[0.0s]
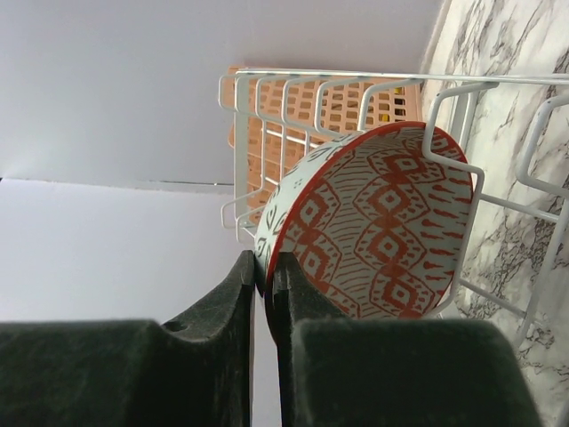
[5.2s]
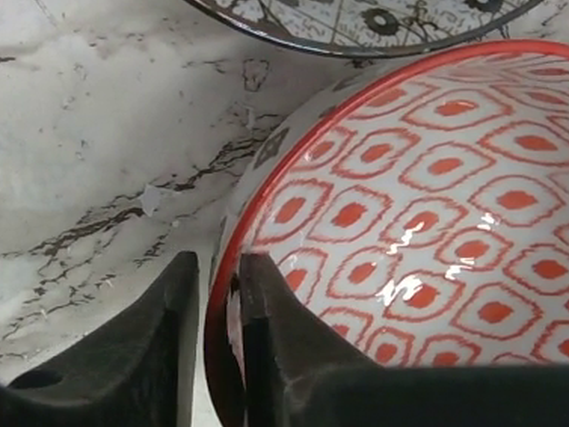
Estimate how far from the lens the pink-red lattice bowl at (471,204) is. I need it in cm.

17.6 cm

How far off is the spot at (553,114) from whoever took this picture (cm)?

14.4 cm

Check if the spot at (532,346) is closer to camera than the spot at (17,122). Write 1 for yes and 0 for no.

0

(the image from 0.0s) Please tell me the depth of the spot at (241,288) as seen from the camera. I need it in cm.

10.1 cm

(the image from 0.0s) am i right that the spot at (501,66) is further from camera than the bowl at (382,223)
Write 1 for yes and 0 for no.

1

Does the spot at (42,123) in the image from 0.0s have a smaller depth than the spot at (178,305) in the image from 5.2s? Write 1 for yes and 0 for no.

0

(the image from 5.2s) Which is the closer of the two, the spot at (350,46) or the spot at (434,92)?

the spot at (350,46)

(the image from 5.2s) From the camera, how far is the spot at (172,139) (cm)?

15.4 cm

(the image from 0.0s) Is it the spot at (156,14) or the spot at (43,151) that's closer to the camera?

the spot at (156,14)

